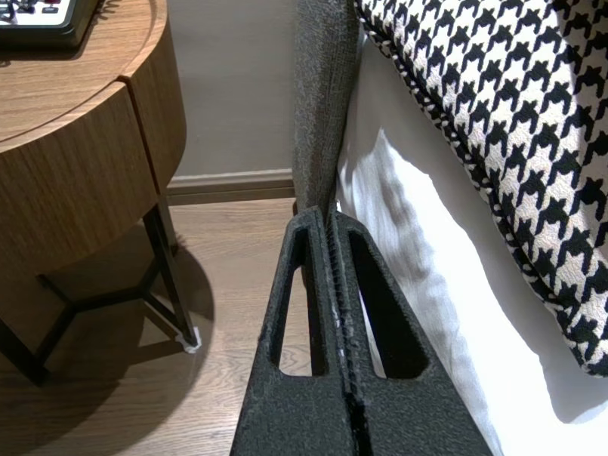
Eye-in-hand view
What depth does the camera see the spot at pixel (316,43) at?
about 56.1 centimeters
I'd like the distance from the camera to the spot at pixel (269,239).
about 102.1 centimeters
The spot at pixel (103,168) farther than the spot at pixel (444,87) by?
about 14.1 centimeters
